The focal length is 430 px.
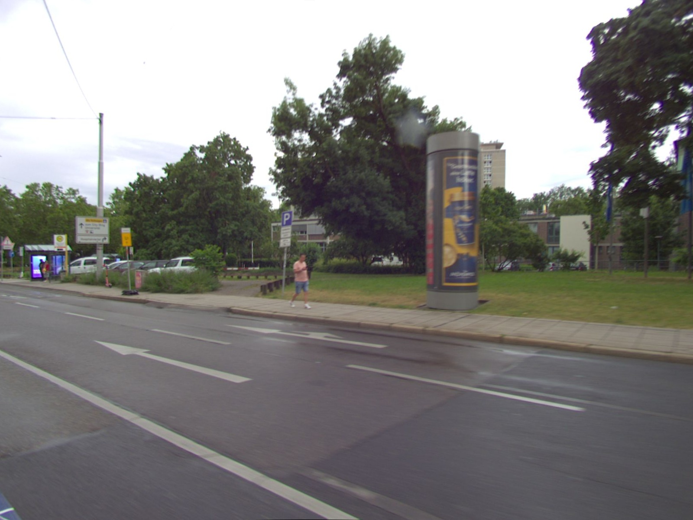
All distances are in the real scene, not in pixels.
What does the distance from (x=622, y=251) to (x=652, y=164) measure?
141 ft

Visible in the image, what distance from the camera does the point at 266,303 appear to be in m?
14.7

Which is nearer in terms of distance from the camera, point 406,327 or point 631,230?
point 406,327

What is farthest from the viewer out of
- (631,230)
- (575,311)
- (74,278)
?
(631,230)

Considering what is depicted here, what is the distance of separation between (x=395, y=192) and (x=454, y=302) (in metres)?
15.5

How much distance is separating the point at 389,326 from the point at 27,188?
8329 centimetres

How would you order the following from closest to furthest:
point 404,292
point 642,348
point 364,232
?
point 642,348, point 404,292, point 364,232

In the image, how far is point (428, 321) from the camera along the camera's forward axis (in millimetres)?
10235

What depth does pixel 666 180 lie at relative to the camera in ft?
64.6

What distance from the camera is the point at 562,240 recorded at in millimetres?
58916

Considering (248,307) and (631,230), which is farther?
(631,230)

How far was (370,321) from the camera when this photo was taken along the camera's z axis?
10.5 metres

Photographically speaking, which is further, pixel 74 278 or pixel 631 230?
pixel 631 230

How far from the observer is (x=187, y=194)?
183 ft

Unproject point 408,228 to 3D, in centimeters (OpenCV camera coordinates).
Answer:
(354, -180, 2546)

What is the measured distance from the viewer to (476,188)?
12139 mm

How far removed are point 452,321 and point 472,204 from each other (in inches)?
142

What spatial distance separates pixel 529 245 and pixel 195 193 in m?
38.9

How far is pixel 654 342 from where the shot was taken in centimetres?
768

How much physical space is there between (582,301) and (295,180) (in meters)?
17.6

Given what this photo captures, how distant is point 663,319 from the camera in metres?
9.47

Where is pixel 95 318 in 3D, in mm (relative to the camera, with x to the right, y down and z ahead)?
(-7439, 1685, 12287)

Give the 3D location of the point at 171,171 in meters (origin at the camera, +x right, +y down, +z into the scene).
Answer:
(-26.07, -12.81, 62.46)
